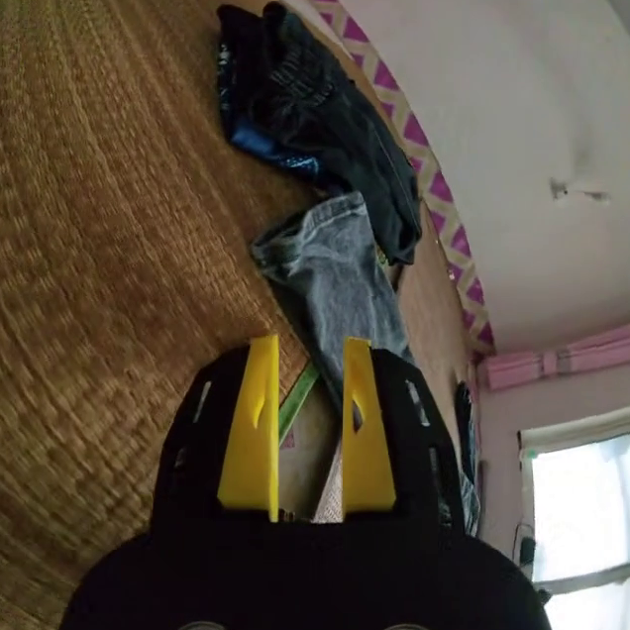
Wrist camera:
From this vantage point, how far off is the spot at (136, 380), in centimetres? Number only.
12.4
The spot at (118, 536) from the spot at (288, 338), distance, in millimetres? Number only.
183
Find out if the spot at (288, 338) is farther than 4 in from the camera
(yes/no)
yes
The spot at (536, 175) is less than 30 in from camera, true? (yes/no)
no
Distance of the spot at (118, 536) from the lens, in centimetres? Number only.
8.6
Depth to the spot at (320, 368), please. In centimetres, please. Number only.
25.3
